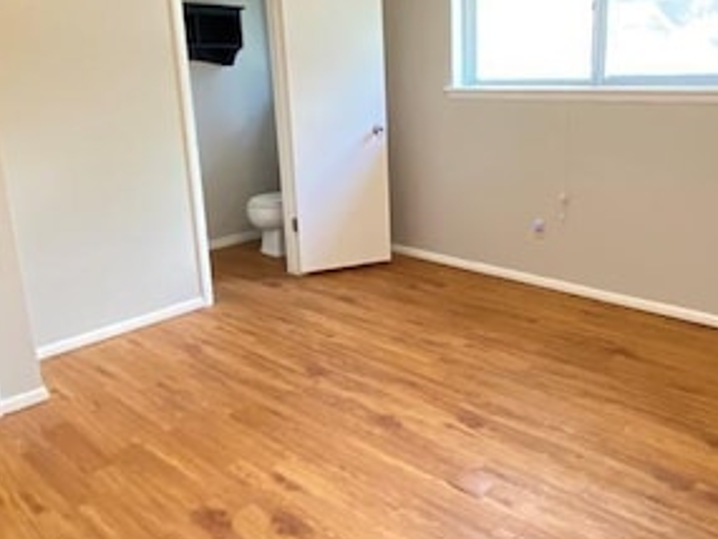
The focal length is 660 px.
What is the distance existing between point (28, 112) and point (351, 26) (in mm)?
1759

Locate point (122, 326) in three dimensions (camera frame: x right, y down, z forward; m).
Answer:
(-1.14, 0.26, 3.51)

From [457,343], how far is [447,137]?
149cm

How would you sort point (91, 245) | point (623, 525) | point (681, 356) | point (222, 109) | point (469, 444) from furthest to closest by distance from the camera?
point (222, 109), point (91, 245), point (681, 356), point (469, 444), point (623, 525)

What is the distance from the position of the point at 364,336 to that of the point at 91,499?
4.52 ft

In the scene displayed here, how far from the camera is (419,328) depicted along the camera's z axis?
3289mm

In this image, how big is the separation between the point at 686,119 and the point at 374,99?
1868mm

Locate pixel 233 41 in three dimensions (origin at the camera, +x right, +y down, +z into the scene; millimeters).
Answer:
(-861, -1635, 4732)

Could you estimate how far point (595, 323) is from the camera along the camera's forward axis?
3184mm

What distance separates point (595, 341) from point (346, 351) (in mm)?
1153

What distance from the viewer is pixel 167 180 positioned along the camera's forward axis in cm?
353

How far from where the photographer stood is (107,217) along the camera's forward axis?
337cm

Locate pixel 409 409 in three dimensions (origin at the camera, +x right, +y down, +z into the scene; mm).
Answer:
(212, 523, 2580)

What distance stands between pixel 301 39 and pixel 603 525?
292cm

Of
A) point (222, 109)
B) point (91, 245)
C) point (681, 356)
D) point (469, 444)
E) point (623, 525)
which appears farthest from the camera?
point (222, 109)

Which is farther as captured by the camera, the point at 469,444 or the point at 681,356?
the point at 681,356

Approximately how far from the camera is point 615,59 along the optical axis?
123 inches

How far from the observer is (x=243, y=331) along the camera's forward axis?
3422 mm

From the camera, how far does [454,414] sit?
2.51 metres

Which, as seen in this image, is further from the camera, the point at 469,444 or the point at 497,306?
the point at 497,306

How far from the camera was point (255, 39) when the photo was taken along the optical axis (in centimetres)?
504

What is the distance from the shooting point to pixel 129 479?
7.63 ft

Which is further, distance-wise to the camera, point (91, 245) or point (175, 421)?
point (91, 245)
